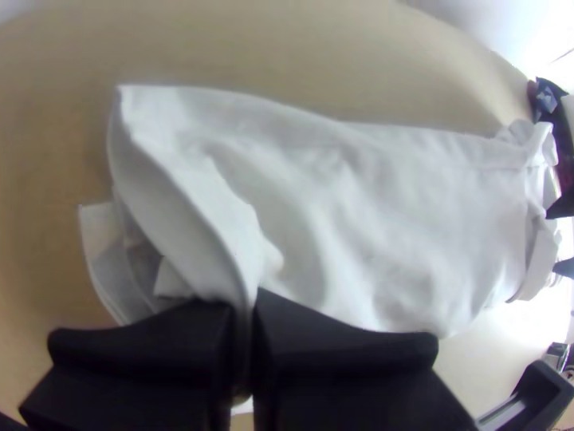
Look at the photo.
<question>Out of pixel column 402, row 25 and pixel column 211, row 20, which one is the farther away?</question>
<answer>My answer is pixel column 402, row 25.</answer>
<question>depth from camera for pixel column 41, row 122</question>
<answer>Roughly 12.9 centimeters from the viewpoint.</answer>
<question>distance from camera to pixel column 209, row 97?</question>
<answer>Pixel column 209, row 97 sits about 16.6 centimeters away.</answer>
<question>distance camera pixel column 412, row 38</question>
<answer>Roughly 25.7 centimeters.</answer>
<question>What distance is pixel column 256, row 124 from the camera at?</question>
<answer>Roughly 16.9 centimeters.</answer>
